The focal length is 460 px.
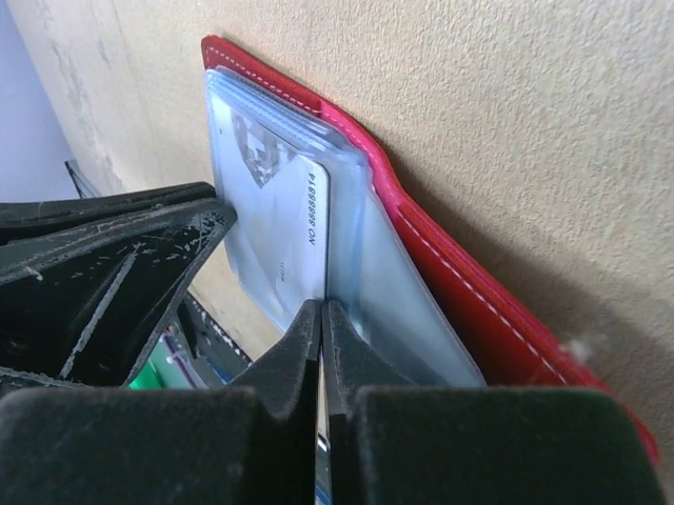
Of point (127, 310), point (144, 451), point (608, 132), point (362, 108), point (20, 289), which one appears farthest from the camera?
point (127, 310)

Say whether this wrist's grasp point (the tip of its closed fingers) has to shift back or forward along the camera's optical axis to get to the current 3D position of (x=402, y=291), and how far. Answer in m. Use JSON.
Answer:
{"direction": "back", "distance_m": 0.039}

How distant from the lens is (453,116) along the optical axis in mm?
90

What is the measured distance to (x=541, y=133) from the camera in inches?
3.05

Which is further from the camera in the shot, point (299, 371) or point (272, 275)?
point (272, 275)

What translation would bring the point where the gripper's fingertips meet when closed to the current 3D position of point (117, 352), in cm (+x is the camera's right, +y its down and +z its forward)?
(-7.5, 1.9, 1.5)

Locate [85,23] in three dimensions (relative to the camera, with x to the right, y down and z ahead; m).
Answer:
(-0.151, -0.137, 0.270)

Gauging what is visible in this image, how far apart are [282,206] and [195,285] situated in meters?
0.223

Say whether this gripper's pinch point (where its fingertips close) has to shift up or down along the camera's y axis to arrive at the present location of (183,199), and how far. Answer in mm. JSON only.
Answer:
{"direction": "up", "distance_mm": 37}

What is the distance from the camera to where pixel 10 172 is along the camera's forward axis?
588 millimetres

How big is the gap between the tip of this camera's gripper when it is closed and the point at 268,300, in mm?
32

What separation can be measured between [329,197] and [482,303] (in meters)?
0.045

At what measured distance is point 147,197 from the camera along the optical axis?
0.163m

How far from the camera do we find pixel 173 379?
1.501 ft

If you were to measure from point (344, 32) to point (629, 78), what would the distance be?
61 millimetres

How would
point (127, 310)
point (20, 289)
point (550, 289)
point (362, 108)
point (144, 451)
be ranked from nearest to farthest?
point (144, 451), point (550, 289), point (362, 108), point (20, 289), point (127, 310)

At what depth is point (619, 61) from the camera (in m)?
0.064

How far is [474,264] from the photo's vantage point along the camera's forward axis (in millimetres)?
96

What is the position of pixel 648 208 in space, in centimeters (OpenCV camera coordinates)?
(4.7, -0.7, 6.9)

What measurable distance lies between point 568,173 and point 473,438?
0.197 feet

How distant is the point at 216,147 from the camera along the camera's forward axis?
0.154 m

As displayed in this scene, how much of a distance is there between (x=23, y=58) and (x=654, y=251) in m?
0.688

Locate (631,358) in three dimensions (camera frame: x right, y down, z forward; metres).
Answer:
(0.053, 0.019, 0.082)

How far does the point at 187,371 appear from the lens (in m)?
0.436

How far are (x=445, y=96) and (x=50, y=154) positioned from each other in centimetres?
67.1

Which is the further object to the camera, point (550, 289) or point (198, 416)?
point (550, 289)

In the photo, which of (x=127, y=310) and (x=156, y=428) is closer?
(x=156, y=428)
